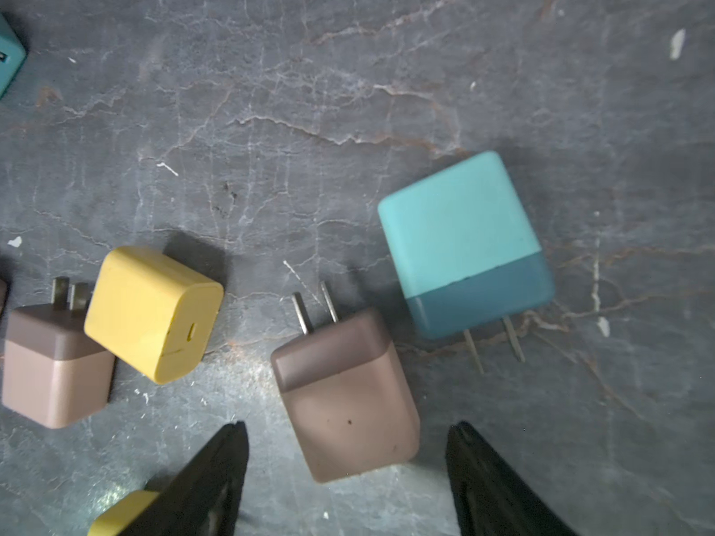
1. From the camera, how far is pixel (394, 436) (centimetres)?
10.0 cm
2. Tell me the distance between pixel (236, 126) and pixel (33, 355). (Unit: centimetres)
13.5 cm
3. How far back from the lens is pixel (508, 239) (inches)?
3.5 in
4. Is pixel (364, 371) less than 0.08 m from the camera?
No
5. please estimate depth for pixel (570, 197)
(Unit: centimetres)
10.9 cm
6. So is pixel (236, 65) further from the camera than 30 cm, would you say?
No
